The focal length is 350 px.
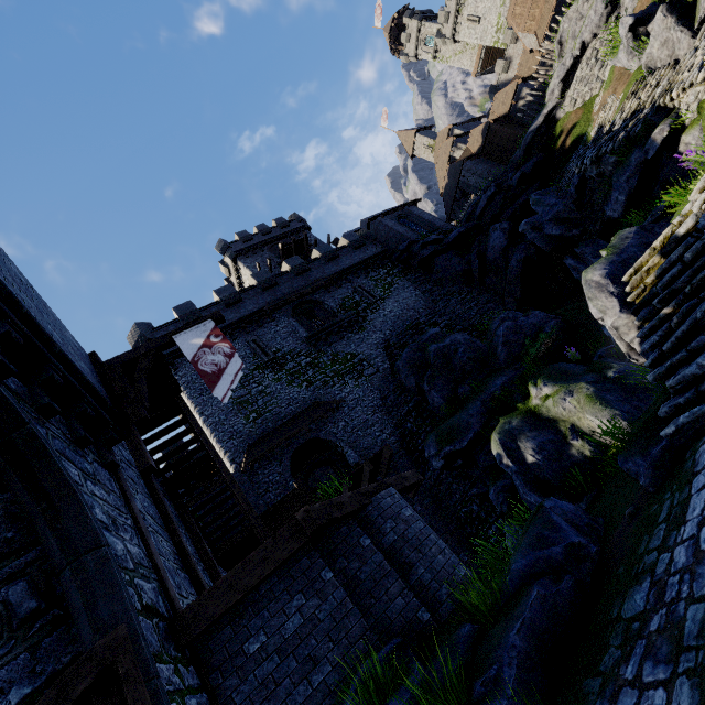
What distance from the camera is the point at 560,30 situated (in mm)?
24688

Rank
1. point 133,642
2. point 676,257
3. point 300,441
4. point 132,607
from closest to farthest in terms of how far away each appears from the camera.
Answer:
point 133,642, point 132,607, point 676,257, point 300,441

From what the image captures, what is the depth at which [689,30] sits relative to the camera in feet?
39.8

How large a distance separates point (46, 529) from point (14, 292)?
13.4 feet

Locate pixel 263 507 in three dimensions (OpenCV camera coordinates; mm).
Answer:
(-4143, 7231, 16469)

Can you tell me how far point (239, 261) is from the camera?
39.2 meters

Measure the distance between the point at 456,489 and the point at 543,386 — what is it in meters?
6.82

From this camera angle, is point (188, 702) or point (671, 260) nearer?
point (188, 702)

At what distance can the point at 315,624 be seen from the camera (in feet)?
18.7

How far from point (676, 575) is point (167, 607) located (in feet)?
22.1

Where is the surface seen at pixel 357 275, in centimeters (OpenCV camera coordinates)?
(40, -618, 2844)

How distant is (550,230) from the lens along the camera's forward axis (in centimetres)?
2061

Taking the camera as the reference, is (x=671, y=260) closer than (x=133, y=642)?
No

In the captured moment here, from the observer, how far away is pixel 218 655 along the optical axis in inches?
213

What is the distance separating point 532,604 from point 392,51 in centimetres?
8769

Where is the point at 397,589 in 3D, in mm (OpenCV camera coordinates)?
(794, 4225, 6273)

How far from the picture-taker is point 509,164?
1164 inches

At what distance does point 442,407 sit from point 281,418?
28.8ft

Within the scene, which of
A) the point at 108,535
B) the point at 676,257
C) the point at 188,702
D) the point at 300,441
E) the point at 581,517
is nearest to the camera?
the point at 188,702

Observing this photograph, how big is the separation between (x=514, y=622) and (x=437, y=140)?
56.4m

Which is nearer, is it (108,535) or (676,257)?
(108,535)

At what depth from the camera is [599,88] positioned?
23.8 m

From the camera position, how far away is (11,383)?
498 centimetres
